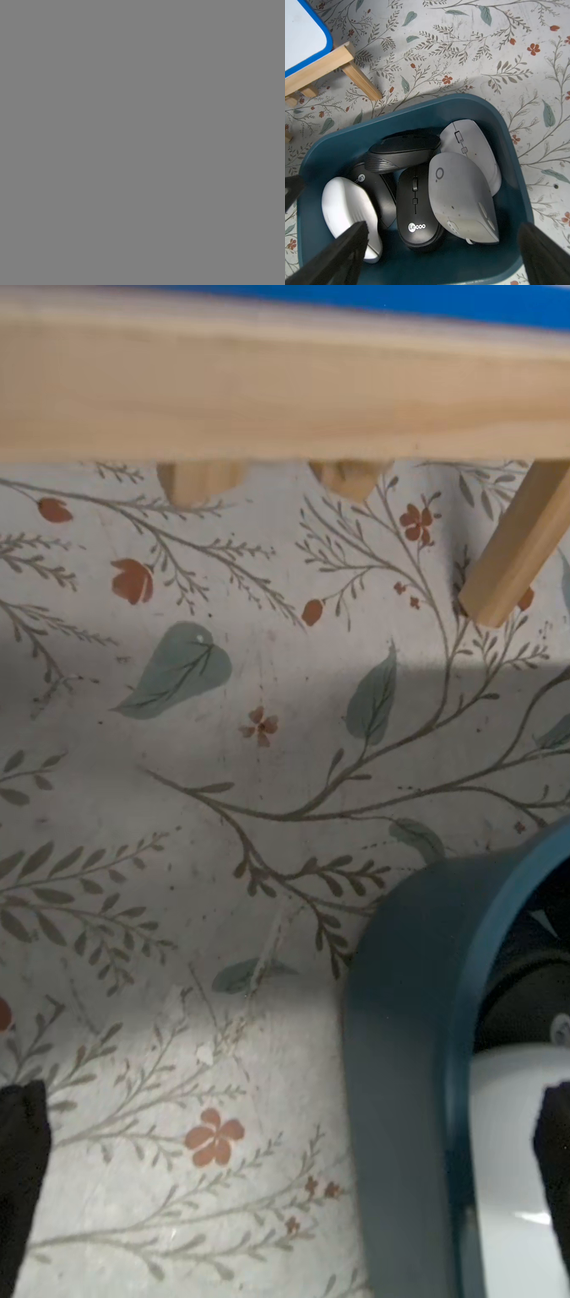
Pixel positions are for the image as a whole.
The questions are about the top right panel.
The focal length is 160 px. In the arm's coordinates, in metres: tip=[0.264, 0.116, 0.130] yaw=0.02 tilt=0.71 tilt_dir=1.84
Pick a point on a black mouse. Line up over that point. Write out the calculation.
Black mouse: pixel (416, 205)
Spot straight below the gripper: (457, 213)
Error right in the image ≈ -0.051 m
Error up in the image ≈ 0.001 m
Image right, in the arm's axes = (cos(yaw), sin(yaw)) = (cos(0.02), sin(0.02)) = (1.000, 0.020)
Image up, in the arm's axes = (-sin(yaw), cos(yaw)) = (-0.020, 1.000)
Move = error right × image right + error up × image up = -0.051 × (1.000, 0.020) + 0.001 × (-0.020, 1.000) = (-0.051, 0.000) m
Target = tip + move = (0.264, 0.116) + (-0.051, 0.000) = (0.213, 0.116) m
Distance to move = √((-0.051)² + 0.000²) = 0.051 m
Lined up to begin with (within 0.02 m)? 0.051 ≥ 0.02, so no
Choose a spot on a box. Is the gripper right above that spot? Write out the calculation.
Box: pixel (327, 152)
Spot straight below the gripper: (457, 213)
Error right in the image ≈ -0.170 m
Error up in the image ≈ 0.057 m
Image right, in the arm's axes = (cos(yaw), sin(yaw)) = (cos(0.02), sin(0.02)) = (1.000, 0.020)
Image up, in the arm's axes = (-sin(yaw), cos(yaw)) = (-0.020, 1.000)
Move = error right × image right + error up × image up = -0.170 × (1.000, 0.020) + 0.057 × (-0.020, 1.000) = (-0.171, 0.054) m
Target = tip + move = (0.264, 0.116) + (-0.171, 0.054) = (0.093, 0.170) m
Distance to move = √((-0.171)² + 0.054²) = 0.179 m
Lined up (within 0.02 m)? 0.179 ≥ 0.02, so no
